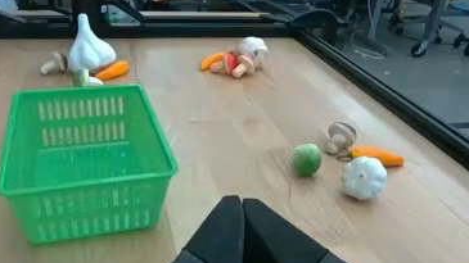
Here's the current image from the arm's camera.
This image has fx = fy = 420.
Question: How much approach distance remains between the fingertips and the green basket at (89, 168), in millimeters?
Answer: About 238 mm.

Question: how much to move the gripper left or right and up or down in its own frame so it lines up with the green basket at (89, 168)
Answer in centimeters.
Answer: You'd move 11.2 cm left and 9.3 cm down.

